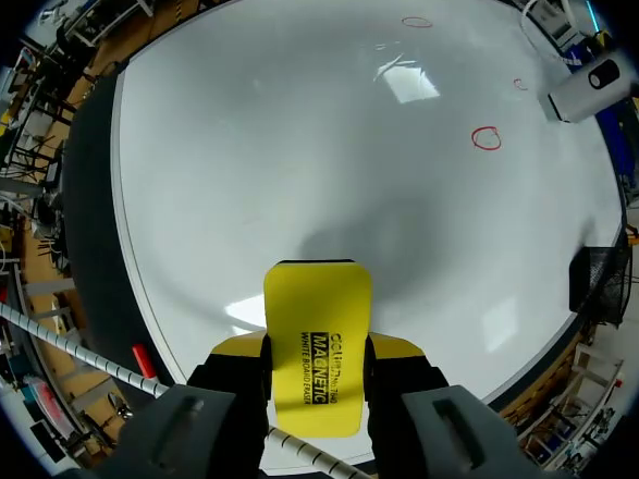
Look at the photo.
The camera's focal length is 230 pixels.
Query: Okay, how far behind the yellow eraser located at (x=318, y=345) does the spot at (x=197, y=71) sit?
Result: I'd say 0.073 metres.
Query: How far off is the spot at (x=166, y=173) from the yellow eraser located at (x=318, y=345)?
Result: It's about 0.183 metres.
Query: So is the spot at (x=345, y=123) further from the camera than 0.3 metres, would you say?
Result: Nope
Query: Please determine how far apart the spot at (x=400, y=249) and the spot at (x=176, y=93) are.
Result: About 0.255 metres apart.
Query: Distance of the spot at (x=149, y=87) from the lens?
Result: Roughly 0.165 metres from the viewpoint.
Query: From the camera, how far is the spot at (x=383, y=213)?
Result: Approximately 0.158 metres.
